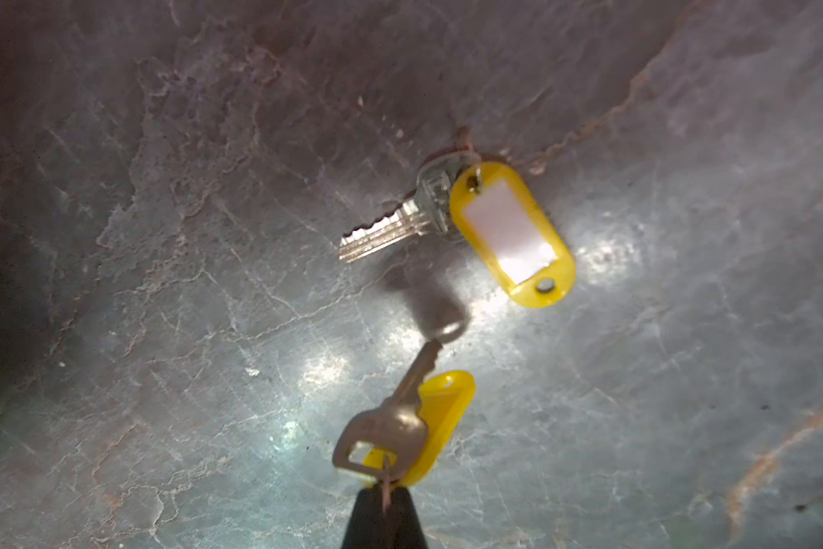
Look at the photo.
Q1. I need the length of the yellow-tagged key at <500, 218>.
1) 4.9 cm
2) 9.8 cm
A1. 1

